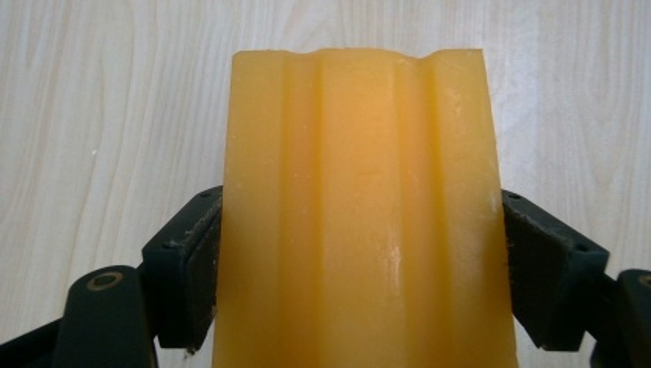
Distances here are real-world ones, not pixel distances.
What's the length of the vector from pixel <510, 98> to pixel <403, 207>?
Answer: 15.6 cm
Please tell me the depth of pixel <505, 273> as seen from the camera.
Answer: 7.6 cm
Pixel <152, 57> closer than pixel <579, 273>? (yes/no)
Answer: no
